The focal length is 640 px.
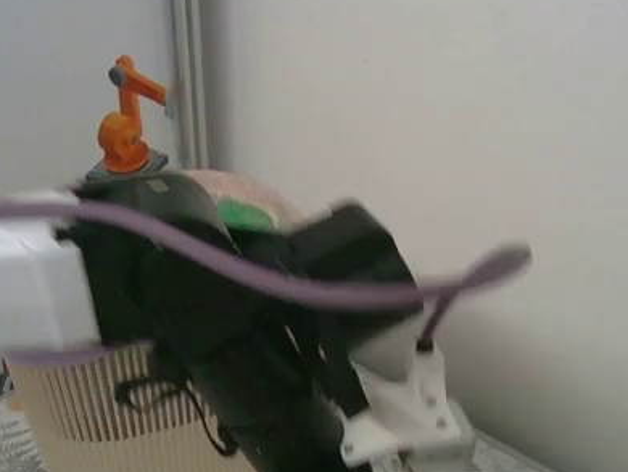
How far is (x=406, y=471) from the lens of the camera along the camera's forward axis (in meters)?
0.364

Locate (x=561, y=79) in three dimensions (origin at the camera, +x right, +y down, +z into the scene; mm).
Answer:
(234, -147, 597)

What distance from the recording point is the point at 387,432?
0.353m

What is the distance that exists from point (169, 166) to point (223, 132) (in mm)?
98

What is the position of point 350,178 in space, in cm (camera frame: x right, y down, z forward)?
(4.8, -7.4, 82.4)

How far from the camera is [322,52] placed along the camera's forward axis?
80.0 centimetres

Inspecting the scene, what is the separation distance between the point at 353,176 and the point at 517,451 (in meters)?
0.401

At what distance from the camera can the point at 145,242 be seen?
266 millimetres

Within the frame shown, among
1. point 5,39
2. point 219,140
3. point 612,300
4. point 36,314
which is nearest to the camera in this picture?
point 36,314

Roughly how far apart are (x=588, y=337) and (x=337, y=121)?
0.397 m

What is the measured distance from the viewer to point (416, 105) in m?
0.723

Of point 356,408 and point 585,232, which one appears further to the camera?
point 585,232

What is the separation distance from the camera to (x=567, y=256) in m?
0.639

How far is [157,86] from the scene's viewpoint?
0.891 m

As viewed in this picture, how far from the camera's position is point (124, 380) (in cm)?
41.2

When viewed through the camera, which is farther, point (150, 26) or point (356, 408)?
point (150, 26)

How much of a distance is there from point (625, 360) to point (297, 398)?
1.462 feet

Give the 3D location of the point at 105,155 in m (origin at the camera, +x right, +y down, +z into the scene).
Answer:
(-0.275, -0.105, 0.864)

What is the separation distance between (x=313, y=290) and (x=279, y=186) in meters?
0.643

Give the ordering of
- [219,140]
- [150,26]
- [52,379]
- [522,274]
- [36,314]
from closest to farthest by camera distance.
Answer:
[36,314], [52,379], [522,274], [150,26], [219,140]

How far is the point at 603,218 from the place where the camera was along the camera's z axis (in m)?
0.602

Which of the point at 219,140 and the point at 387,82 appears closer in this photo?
the point at 387,82

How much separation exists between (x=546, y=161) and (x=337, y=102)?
11.16 inches
